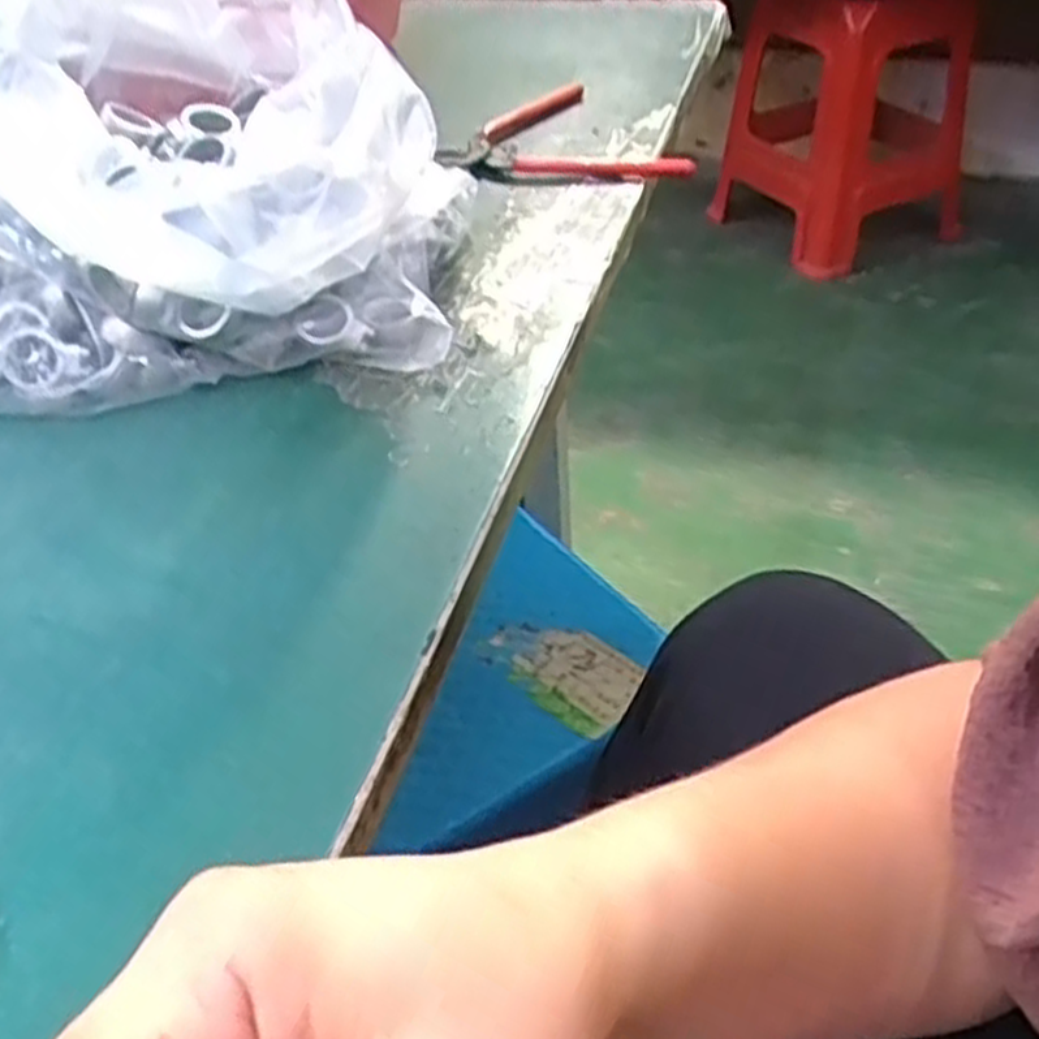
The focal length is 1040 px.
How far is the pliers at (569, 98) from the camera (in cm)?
60.6
